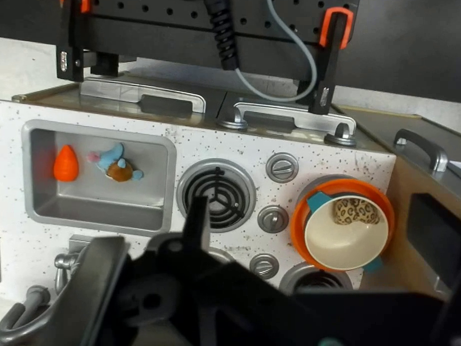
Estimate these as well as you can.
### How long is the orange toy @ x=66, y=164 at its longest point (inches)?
I'd say 2.7 inches.

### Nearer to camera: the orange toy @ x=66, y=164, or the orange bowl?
The orange bowl is closest.

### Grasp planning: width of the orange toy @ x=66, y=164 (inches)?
About 1.7 inches across.

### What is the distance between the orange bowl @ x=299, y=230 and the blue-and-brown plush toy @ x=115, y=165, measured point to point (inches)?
I get 13.4 inches.

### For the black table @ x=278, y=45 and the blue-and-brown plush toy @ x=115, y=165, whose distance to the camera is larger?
The blue-and-brown plush toy, it's more distant.

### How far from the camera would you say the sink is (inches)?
It's about 26.7 inches away.

